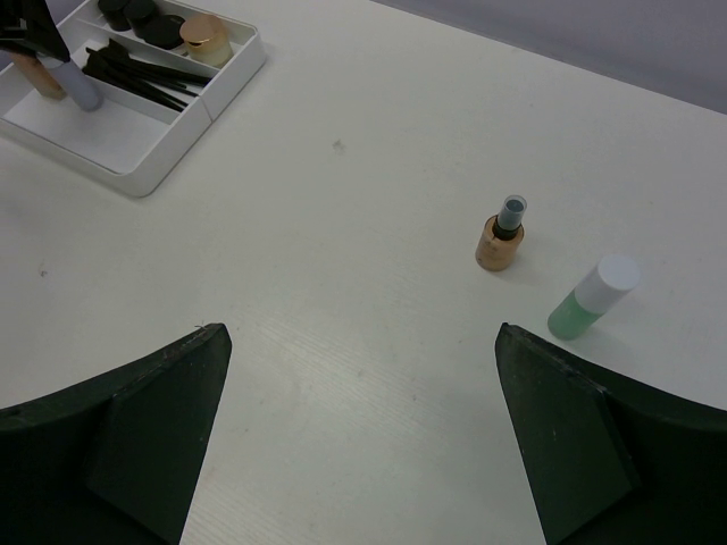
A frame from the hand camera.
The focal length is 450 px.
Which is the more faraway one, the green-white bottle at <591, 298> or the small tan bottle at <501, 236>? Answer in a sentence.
That would be the small tan bottle.
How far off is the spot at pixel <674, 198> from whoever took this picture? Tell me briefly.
47.5 cm or so.
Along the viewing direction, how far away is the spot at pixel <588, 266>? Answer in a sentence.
I'd say 44.6 cm.
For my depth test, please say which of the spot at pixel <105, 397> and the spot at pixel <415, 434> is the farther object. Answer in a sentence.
The spot at pixel <415, 434> lies farther out.
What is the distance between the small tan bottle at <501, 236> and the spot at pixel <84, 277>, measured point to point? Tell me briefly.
Looks like 42.8 cm.
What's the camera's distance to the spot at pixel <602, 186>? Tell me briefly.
48.6 cm from the camera.
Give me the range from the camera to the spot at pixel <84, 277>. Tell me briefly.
About 47.2 cm.
